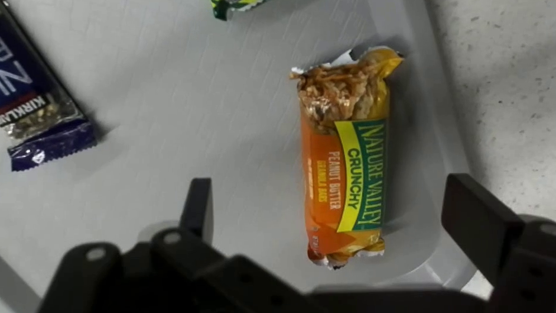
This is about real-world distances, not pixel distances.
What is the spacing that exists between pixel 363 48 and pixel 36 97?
160mm

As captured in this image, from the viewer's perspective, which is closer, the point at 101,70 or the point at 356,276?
the point at 101,70

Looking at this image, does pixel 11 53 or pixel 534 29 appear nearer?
pixel 11 53

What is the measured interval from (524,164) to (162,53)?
0.20m

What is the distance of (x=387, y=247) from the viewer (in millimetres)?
275

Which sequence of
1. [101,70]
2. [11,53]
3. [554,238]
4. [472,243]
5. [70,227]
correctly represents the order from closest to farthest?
[554,238]
[472,243]
[11,53]
[101,70]
[70,227]

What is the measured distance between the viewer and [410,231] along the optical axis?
26.8 centimetres

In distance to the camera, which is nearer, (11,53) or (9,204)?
(11,53)

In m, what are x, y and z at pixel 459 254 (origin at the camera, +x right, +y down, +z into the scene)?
(0.107, 0.058, 0.266)

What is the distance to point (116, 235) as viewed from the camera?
264mm

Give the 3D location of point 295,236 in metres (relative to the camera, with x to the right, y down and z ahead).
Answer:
(0.010, 0.049, 0.269)

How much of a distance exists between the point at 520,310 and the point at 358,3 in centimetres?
15.3

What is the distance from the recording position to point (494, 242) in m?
0.13

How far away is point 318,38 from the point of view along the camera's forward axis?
0.678 feet

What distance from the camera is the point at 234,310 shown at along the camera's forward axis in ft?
0.28

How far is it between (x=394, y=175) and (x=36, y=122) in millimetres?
191

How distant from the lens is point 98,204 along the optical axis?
0.25 meters

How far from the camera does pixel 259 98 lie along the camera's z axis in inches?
8.72

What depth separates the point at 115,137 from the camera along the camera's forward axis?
0.23 m

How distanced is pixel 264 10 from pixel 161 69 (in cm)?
5.9

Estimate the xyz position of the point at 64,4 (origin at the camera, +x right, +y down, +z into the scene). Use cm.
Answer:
(-10.0, -7.1, 19.4)

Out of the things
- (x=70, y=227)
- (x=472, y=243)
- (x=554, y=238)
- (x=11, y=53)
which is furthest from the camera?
(x=70, y=227)

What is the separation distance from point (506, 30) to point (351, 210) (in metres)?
0.11
